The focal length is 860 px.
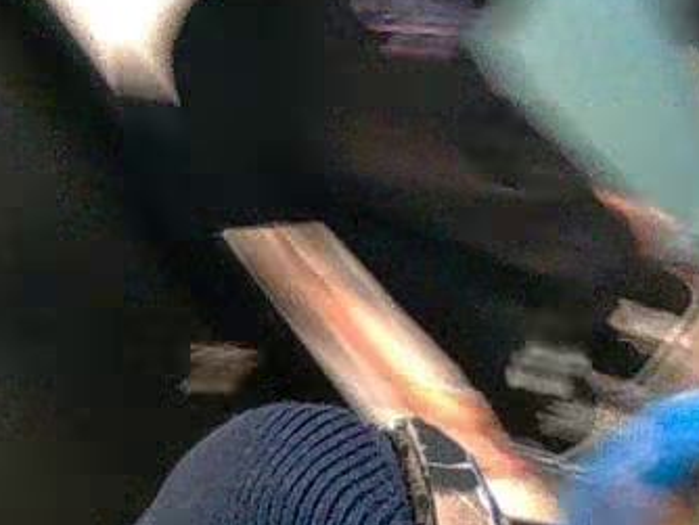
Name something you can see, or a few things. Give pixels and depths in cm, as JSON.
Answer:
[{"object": "garment", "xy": [281, 507], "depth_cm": 7.9}]

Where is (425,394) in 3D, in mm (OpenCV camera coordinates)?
(82, 147, 928)

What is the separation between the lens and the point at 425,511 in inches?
3.20

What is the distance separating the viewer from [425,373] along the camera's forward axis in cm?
94.9

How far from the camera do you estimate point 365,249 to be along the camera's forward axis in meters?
1.07

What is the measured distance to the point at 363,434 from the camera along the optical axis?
88mm

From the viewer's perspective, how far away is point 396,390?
93.6cm

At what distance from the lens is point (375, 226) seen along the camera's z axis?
1057mm

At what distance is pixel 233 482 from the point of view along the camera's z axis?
8.5 centimetres

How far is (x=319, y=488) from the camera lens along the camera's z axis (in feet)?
0.26
